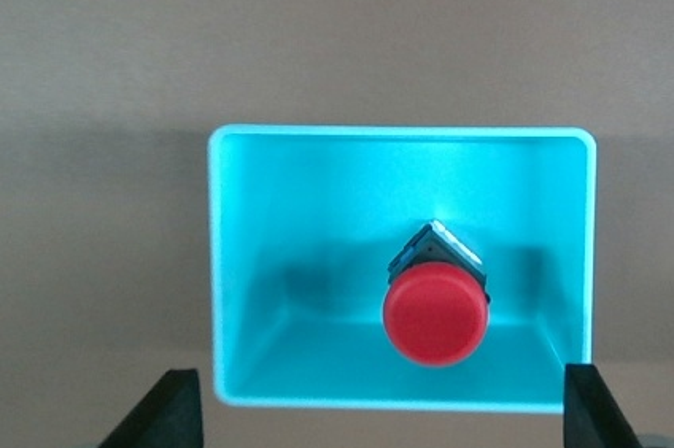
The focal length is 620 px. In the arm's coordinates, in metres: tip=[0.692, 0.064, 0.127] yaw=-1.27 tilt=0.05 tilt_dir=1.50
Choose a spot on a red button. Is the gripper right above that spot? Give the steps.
Red button: pixel (434, 313)
Where the gripper would land: (403, 309)
Gap right in the image: about 0.011 m
Gap up in the image: about -0.001 m
Image right, in the arm's axes = (cos(yaw), sin(yaw)) = (cos(-1.27), sin(-1.27)) = (0.296, -0.955)
Image up, in the arm's axes = (-sin(yaw), cos(yaw)) = (0.955, 0.296)
Move = gap right * image right + gap up * image up = 0.011 * (0.296, -0.955) + (-0.001) * (0.955, 0.296) = (0.002, -0.011) m
New position = tip + move = (0.692, 0.064) + (0.002, -0.011) = (0.694, 0.053) m
Distance to move = sqrt(0.002^2 + (-0.011)^2) = 0.011 m
Lined up (within 0.02 m)? 0.011 < 0.02, so yes
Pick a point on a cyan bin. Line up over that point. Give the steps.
Cyan bin: pixel (237, 254)
Where the gripper would land: (403, 309)
Gap right in the image: about -0.069 m
Gap up in the image: about 0.015 m
Image right, in the arm's axes = (cos(yaw), sin(yaw)) = (cos(-1.27), sin(-1.27)) = (0.296, -0.955)
Image up, in the arm's axes = (-sin(yaw), cos(yaw)) = (0.955, 0.296)
Move = gap right * image right + gap up * image up = -0.069 * (0.296, -0.955) + 0.015 * (0.955, 0.296) = (-0.006, 0.070) m
New position = tip + move = (0.692, 0.064) + (-0.006, 0.070) = (0.686, 0.134) m
Distance to move = sqrt((-0.006)^2 + 0.070^2) = 0.070 m
Lined up already (within 0.02 m)? 0.070 >= 0.02, so no
